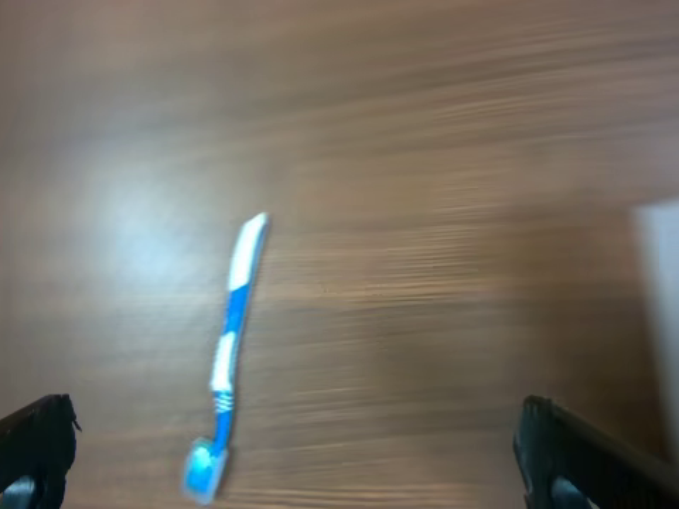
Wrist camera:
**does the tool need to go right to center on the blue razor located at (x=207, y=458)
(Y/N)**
N

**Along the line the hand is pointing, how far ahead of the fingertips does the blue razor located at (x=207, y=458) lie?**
Looks like 14.1cm.

